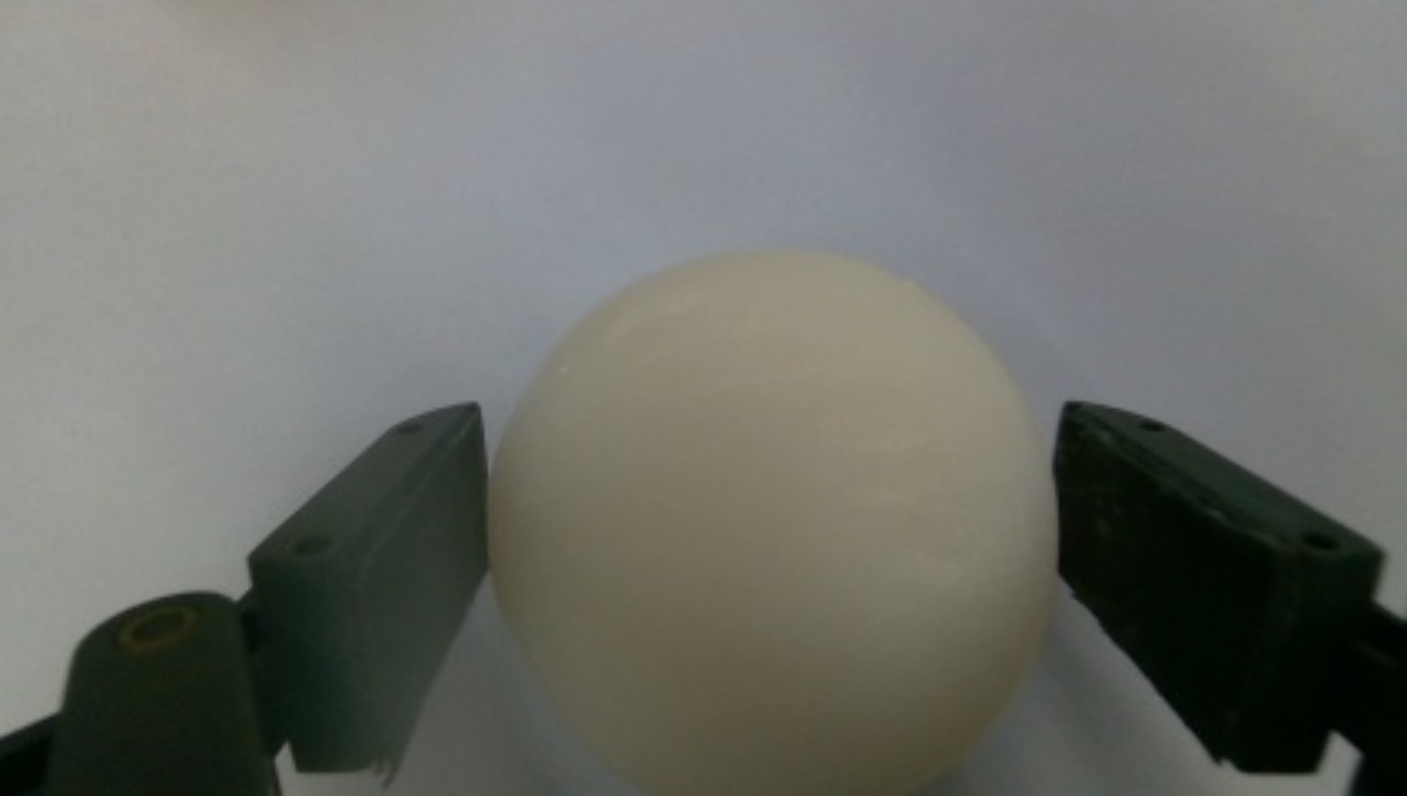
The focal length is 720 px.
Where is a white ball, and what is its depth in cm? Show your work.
Position in the image: (774, 492)
Edge pixels: (492, 524), (1053, 524)
Span in pixels = 1053 - 492 = 561 px
Actual span ~ 5.6 cm
Depth = focal length * actual span / span in pixels = 720 * 5.6 / 561 = 7.2 cm
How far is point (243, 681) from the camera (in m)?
0.053
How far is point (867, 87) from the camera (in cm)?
12.0
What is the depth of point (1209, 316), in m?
0.114
